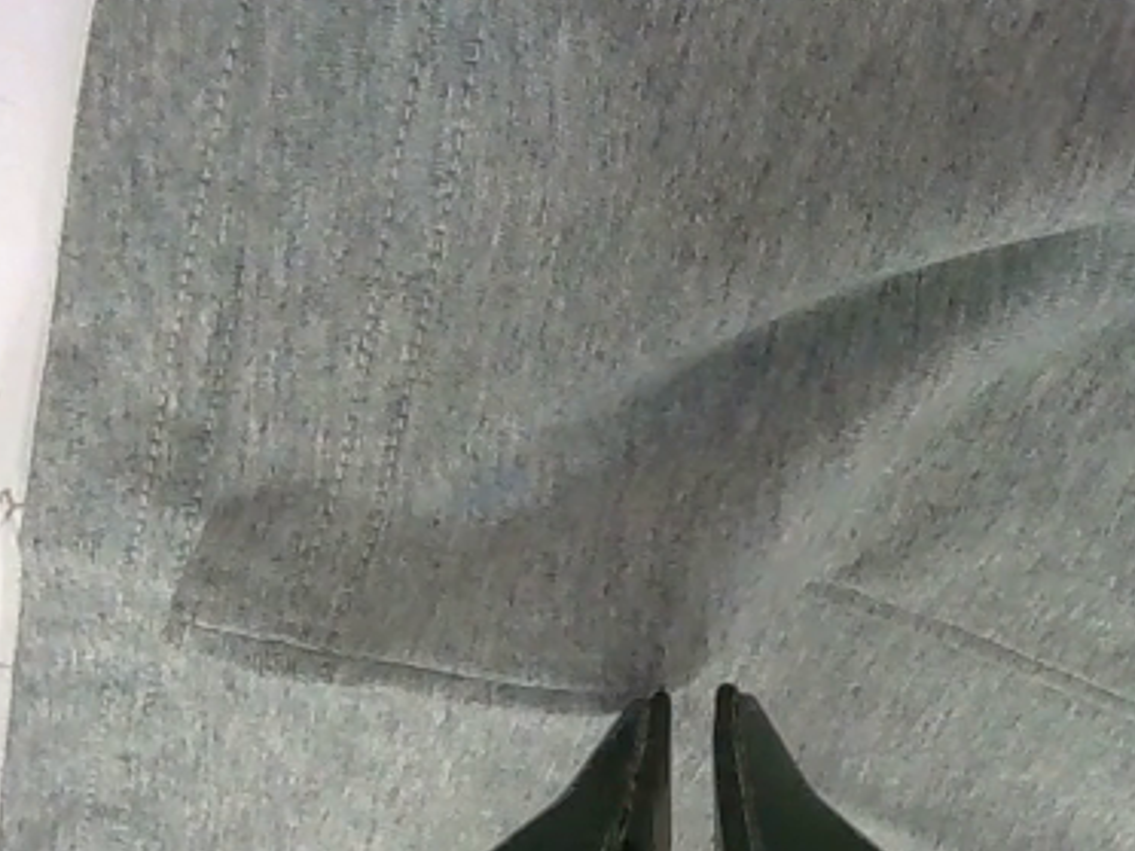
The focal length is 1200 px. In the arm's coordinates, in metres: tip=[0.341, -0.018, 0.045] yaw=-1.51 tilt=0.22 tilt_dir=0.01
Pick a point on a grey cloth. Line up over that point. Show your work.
Grey cloth: pixel (1032, 306)
Spot straight below the gripper: (686, 595)
Error right in the picture ≈ 0.043 m
Error up in the picture ≈ 0.042 m
Picture right, in the arm's axes = (cos(yaw), sin(yaw)) = (cos(-1.51), sin(-1.51)) = (0.061, -0.998)
Picture up, in the arm's axes = (-sin(yaw), cos(yaw)) = (0.998, 0.061)
Move = error right × picture right + error up × picture up = 0.043 × (0.061, -0.998) + 0.042 × (0.998, 0.061) = (0.045, -0.040) m
New position = tip + move = (0.341, -0.018) + (0.045, -0.040) = (0.386, -0.058) m
Length of the move = √(0.045² + (-0.040)²) = 0.060 m
Lined up already (within 0.02 m)? 0.060 ≥ 0.02, so no
